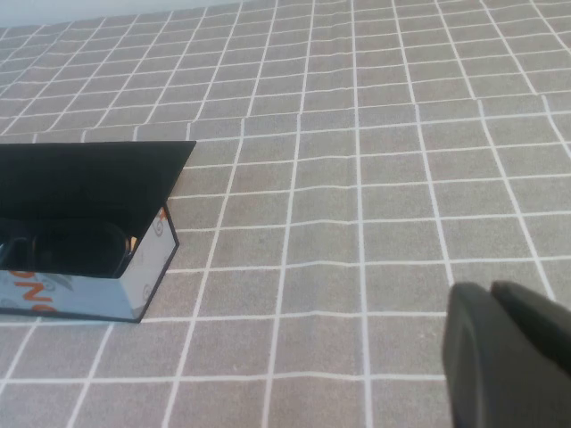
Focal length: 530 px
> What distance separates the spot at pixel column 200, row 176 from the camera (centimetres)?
42.7
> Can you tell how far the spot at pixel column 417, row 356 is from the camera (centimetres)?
27.4
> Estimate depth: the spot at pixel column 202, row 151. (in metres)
0.456
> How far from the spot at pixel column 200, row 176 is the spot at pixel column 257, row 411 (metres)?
0.215
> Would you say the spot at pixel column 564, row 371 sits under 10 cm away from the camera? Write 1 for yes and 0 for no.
1
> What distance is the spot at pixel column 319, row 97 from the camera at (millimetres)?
503
